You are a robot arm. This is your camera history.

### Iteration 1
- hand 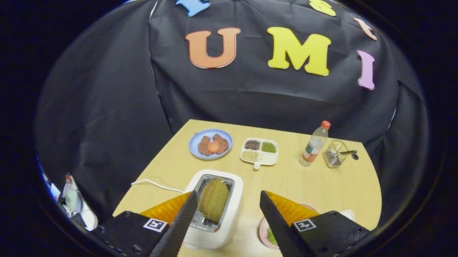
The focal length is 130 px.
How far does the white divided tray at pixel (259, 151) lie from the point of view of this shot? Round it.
Approx. 22in.
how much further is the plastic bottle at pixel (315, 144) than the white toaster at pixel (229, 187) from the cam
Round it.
Approx. 6in.
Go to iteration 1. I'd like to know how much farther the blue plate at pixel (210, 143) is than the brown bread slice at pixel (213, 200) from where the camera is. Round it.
Approx. 15in.

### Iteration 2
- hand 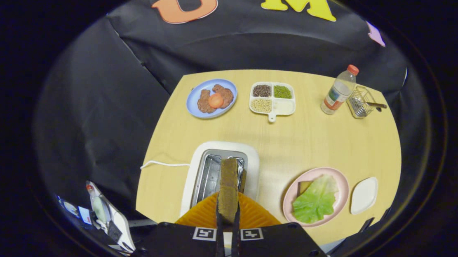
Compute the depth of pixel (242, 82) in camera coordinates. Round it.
Approx. 21in.
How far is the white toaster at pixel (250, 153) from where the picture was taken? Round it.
Approx. 8in.
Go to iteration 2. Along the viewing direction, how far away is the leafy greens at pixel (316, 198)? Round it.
Approx. 9in.
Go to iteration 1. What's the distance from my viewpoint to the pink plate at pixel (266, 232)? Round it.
Approx. 10in.
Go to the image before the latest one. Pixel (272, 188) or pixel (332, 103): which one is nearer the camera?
Pixel (272, 188).
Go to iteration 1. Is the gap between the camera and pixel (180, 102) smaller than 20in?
No.
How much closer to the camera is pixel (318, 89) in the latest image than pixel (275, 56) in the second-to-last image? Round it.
5in.
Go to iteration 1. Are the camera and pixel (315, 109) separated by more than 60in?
No.
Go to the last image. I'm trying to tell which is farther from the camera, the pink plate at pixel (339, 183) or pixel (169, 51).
Pixel (169, 51).
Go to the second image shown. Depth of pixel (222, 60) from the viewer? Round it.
Approx. 24in.
